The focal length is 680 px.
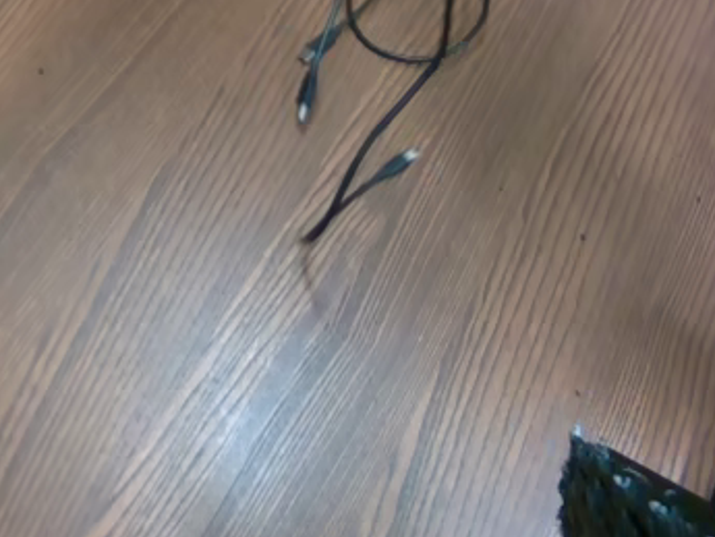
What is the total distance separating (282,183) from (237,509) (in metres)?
0.266

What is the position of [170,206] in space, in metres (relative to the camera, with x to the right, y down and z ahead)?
(-0.162, -0.054, 0.566)

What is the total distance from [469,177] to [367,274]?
0.415ft

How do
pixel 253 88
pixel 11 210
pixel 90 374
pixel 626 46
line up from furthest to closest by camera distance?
pixel 626 46
pixel 253 88
pixel 11 210
pixel 90 374

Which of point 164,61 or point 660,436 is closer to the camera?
point 660,436

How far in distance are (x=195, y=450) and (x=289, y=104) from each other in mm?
311

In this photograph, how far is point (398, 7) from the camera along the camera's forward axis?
652 mm

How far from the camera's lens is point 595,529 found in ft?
0.314

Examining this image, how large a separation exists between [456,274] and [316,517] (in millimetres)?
219

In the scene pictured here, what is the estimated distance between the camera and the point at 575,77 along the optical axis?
64.2cm

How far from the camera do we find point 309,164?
590 mm

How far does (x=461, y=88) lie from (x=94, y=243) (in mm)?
357

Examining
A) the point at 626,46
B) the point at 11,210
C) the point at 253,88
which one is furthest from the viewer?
the point at 626,46

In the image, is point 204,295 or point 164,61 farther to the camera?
point 164,61

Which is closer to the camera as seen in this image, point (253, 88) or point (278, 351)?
point (278, 351)

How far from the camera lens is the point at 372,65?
62.9 cm

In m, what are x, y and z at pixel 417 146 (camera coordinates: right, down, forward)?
(0.051, -0.108, 0.605)

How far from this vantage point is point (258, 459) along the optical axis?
0.509m

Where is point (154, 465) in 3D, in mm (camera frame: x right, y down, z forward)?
(-154, 149, 499)

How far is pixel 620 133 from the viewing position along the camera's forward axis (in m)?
0.627

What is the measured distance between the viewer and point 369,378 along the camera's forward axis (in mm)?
537

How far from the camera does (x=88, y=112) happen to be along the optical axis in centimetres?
58.7

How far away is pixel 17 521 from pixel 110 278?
19.7 centimetres
